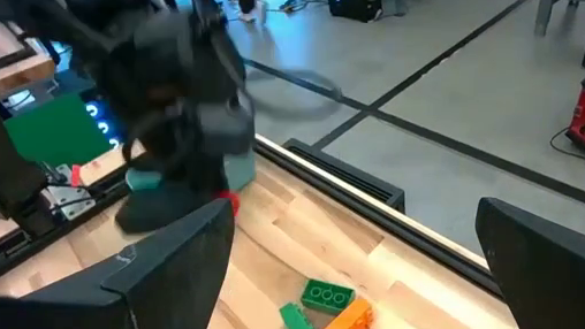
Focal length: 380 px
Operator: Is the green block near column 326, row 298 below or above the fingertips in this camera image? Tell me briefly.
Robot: The green block near column 326, row 298 appears below the fingertips in the camera image.
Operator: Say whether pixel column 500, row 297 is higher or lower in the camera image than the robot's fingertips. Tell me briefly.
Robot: In the camera image, pixel column 500, row 297 appears lower than the robot's fingertips.
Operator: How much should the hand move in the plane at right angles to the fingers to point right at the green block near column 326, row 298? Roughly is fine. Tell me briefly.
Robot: Approximately 0.01 m left and 0.28 m down.
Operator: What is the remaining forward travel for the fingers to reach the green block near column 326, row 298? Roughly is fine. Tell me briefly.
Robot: The green block near column 326, row 298 is 0.28 m ahead.
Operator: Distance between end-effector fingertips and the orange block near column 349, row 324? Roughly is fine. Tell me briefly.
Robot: About 0.37 m.
